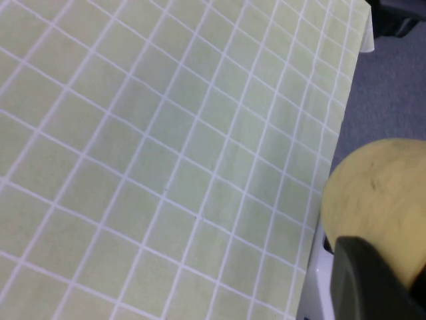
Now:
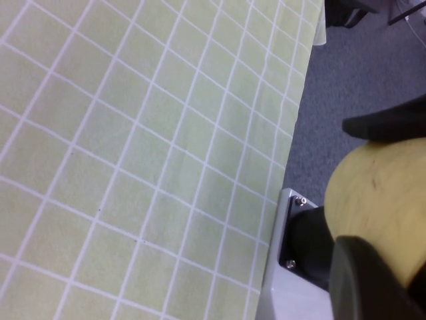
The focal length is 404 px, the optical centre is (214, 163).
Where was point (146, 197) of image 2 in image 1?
[204, 181]
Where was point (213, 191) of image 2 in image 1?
[263, 180]
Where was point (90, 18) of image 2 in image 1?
[160, 30]
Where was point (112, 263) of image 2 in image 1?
[177, 234]
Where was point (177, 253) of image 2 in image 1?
[230, 231]
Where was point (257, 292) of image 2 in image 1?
[303, 272]
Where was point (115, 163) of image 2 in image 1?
[179, 151]
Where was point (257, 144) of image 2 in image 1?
[304, 140]
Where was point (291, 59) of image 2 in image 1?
[338, 64]
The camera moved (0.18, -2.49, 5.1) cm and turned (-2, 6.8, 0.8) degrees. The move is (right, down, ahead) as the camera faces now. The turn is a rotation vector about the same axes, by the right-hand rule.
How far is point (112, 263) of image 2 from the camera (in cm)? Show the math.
Match in image 1: (177, 234)
Lens distortion: small
Without the rotation = (177, 234) rotated by (2, -6.8, -0.8) degrees = (129, 222)
Parallax in y = 222 − 263 = -41 px
Pixels from centre = 222 − 163 = 59 px
Depth = (focal length × move down − pixels from centre × move ahead) ÷ parallax = (404 × (-2.49) − 59 × 5.1) ÷ (-41) = (-1005.96 − 300.9) ÷ (-41) = -1306.86 ÷ (-41) = 31.9 cm
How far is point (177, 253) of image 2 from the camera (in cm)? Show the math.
Match in image 1: (230, 231)
Lens distortion: small
Without the rotation = (230, 231) rotated by (2, -6.8, -0.8) degrees = (183, 217)
Parallax in y = 217 − 253 = -36 px
Pixels from centre = 217 − 163 = 54 px
Depth = (focal length × move down − pixels from centre × move ahead) ÷ parallax = (404 × (-2.49) − 54 × 5.1) ÷ (-36) = (-1005.96 − 275.4) ÷ (-36) = -1281.36 ÷ (-36) = 35.6 cm
